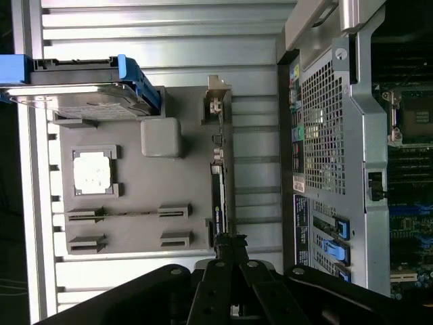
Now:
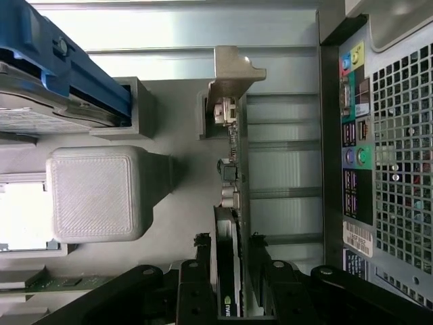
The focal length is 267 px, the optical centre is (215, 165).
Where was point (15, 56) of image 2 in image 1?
[133, 83]
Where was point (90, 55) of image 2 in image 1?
hidden
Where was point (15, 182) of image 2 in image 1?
[86, 151]
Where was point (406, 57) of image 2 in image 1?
[315, 74]
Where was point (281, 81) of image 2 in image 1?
[253, 87]
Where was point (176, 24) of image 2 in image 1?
[186, 50]
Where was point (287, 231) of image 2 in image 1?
[258, 184]
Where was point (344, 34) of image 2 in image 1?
[289, 58]
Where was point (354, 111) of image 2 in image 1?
[296, 105]
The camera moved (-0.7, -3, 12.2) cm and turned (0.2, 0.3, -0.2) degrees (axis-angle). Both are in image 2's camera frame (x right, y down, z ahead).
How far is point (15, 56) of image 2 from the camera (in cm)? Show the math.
In image 1: (133, 83)
Lens distortion: small
Corrected for the turn = (133, 83) rotated by (-0.2, -0.3, 0.2) degrees = (132, 84)
Shift in x = 132 - 15 = 117 px
Pixels from centre = 132 - 215 = -83 px
Depth = (focal length * move right - pixels from centre * move ahead) / shift = (267 * (-0.7) - (-83) * 12.2) / 117 = (-186.9 - (-1012.6)) / 117 = 825.7 / 117 = 7.1 cm
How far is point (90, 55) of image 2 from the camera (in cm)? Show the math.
In image 1: hidden, so can't triangulate
Estimated depth ≈ 22.1 cm
